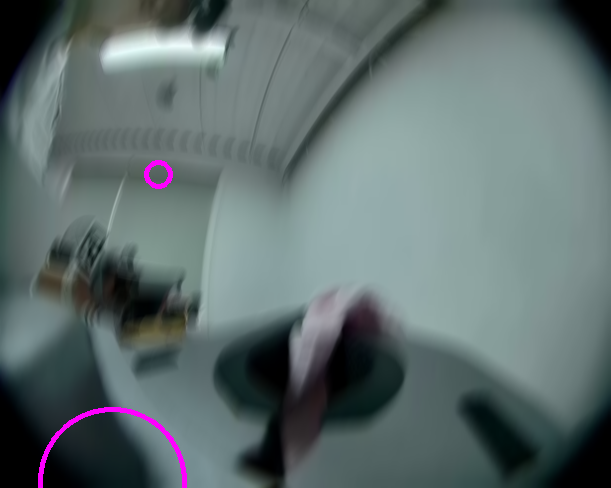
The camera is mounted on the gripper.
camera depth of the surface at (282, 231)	2.15 m.
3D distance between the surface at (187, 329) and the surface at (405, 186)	2.53 m.
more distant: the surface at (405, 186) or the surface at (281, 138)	The surface at (281, 138).
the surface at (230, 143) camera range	1.86 m.
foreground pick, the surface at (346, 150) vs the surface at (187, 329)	The surface at (346, 150).
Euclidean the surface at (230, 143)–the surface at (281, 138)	0.78 m.
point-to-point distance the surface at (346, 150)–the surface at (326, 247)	0.74 m.
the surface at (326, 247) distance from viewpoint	1.08 m.
